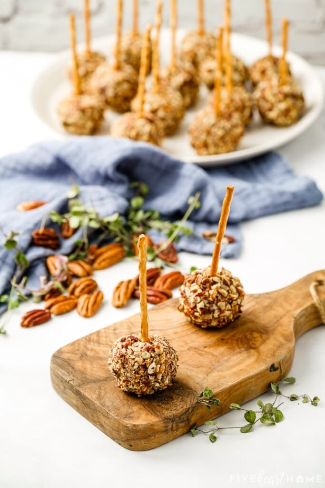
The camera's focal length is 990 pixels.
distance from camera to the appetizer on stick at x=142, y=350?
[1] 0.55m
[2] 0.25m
1

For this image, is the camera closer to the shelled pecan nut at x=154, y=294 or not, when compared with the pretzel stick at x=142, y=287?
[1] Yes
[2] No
2

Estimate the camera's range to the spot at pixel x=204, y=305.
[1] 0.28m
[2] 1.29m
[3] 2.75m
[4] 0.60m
4

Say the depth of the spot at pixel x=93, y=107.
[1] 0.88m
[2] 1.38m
1

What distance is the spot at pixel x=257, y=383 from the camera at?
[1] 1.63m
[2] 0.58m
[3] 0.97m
2

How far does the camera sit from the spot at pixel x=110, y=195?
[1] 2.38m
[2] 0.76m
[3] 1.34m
2

